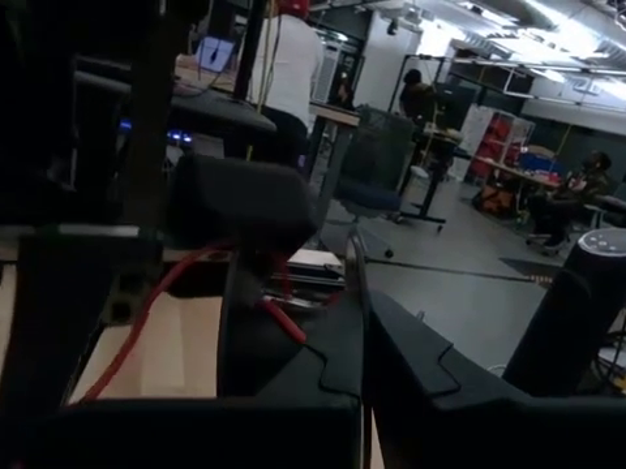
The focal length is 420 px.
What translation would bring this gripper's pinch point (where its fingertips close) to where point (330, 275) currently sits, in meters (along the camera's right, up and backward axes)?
(0.019, -0.055, -0.655)

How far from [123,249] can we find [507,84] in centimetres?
595.2

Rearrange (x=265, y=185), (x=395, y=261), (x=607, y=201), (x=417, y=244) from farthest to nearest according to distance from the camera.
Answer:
1. (x=417, y=244)
2. (x=395, y=261)
3. (x=607, y=201)
4. (x=265, y=185)

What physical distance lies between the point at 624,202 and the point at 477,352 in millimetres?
1149

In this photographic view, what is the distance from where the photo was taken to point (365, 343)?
8.0cm

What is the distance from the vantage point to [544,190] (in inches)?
181.33

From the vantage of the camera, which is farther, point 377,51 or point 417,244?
point 377,51

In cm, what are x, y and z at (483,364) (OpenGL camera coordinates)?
(91.2, -69.6, -223.9)

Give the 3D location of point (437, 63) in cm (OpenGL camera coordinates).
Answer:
(153.8, 211.4, -518.7)

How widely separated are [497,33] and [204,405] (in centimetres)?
603.4

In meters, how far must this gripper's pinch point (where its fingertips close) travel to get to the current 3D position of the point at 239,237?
0.041

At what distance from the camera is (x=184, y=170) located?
0.120 meters

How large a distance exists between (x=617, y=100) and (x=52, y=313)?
20.448 feet

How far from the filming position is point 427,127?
3747 millimetres

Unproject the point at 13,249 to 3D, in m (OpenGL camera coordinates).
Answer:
(-0.077, -0.004, -0.110)

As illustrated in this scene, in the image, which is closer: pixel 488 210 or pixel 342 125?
pixel 342 125

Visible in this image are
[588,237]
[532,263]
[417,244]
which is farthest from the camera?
[532,263]

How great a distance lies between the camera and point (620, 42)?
4510 millimetres

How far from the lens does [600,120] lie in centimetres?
478.0

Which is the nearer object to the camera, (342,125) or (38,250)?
(38,250)

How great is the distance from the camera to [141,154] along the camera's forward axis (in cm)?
11.9

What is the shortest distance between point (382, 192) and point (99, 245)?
3.067 meters

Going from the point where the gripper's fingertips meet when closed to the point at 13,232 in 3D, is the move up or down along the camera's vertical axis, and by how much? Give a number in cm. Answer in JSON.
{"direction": "up", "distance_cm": 2.0}

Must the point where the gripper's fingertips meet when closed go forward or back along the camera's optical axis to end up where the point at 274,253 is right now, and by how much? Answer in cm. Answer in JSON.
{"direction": "forward", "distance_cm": 2.8}

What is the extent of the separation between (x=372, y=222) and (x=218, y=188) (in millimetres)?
3930

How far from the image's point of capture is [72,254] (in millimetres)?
98

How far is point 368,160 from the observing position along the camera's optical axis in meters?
3.147
